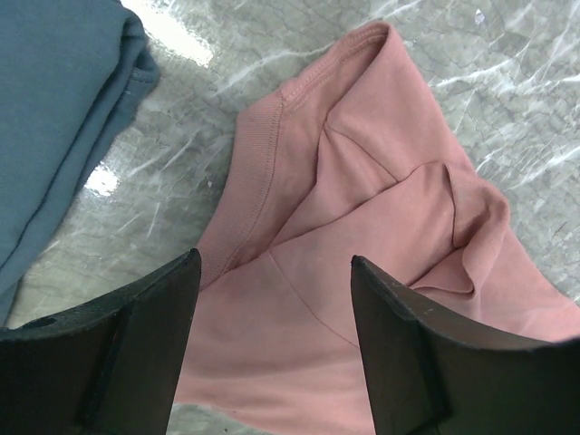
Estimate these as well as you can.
In this photo, of point 93,185 and the pink t-shirt at 362,227, the one closer to the camera is point 93,185.
The distance separating the pink t-shirt at 362,227 and point 93,185 is roughly 5.7 inches.
Relative to the camera, point 479,87 sits at a depth of 8.5 inches.
From the viewpoint of this photo, point 554,340 is 12.8 inches away.
Point 81,261 lies at a distance from point 479,87 of about 9.8 inches.
